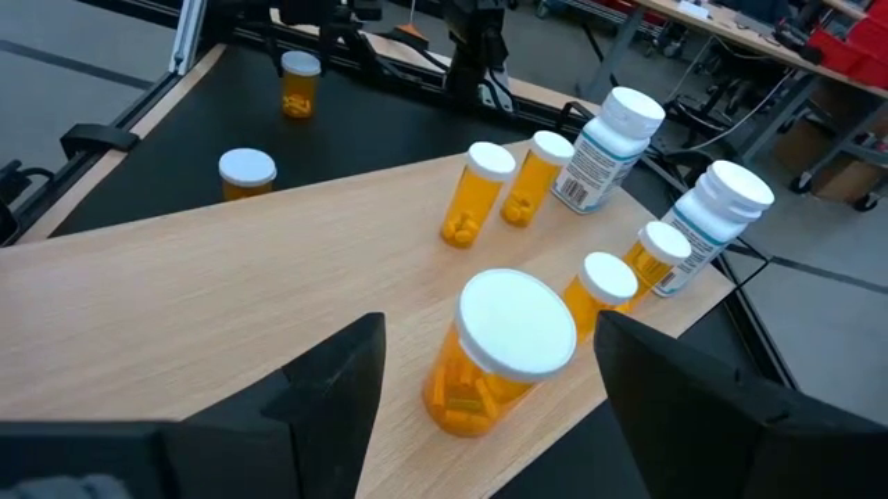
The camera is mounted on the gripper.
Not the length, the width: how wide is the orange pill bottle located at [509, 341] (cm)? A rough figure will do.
approx. 4 cm
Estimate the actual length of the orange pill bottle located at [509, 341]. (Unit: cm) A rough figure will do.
approx. 7 cm
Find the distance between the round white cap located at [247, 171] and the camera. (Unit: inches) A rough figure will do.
approx. 15 in
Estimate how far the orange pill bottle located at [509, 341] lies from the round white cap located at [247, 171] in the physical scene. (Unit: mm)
approx. 314 mm
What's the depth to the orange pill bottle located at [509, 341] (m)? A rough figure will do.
approx. 0.15 m
